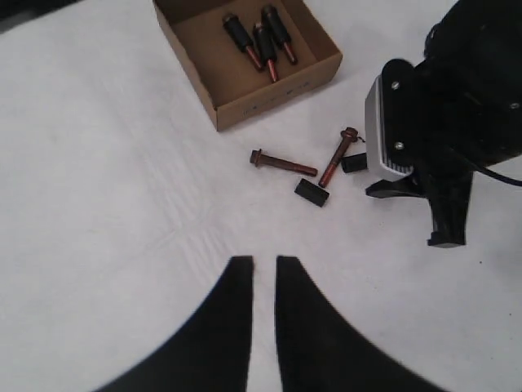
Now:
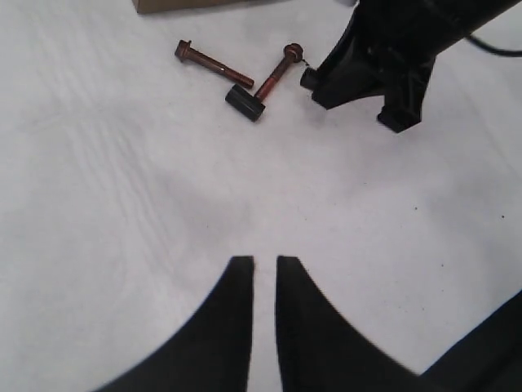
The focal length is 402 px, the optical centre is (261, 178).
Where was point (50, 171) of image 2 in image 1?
[173, 278]
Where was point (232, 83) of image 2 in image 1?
[299, 177]
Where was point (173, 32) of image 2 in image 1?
[246, 139]
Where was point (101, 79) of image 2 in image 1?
[198, 195]
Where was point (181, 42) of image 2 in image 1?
[253, 151]
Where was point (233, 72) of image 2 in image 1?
[299, 166]
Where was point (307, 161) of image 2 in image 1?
[372, 234]
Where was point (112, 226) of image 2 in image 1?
hidden
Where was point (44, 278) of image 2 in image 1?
hidden
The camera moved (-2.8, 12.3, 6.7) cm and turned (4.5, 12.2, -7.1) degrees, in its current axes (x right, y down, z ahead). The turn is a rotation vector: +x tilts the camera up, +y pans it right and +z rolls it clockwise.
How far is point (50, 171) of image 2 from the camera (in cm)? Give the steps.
Same point in image 1: (173, 278)
Lens distortion: small
Corrected for the turn = (173, 278) rotated by (-4.5, -12.2, 7.1) degrees = (59, 303)
Parallax in y = 303 - 171 = 132 px
Pixels from centre = 303 - 178 = 125 px
Depth = (focal length * move down - pixels from centre * move ahead) / parallax = (402 * 12.3 - 125 * 6.7) / 132 = (4944.6 - 837.5) / 132 = 4107.1 / 132 = 31.1 cm
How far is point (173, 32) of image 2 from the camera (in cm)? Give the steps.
Same point in image 1: (246, 139)
Lens distortion: small
Corrected for the turn = (246, 139) rotated by (-4.5, -12.2, 7.1) degrees = (162, 163)
Parallax in y = 163 - 32 = 131 px
Pixels from centre = 163 - 178 = -15 px
Depth = (focal length * move down - pixels from centre * move ahead) / parallax = (402 * 12.3 - (-15) * 6.7) / 131 = (4944.6 - (-100.5)) / 131 = 5045.1 / 131 = 38.5 cm
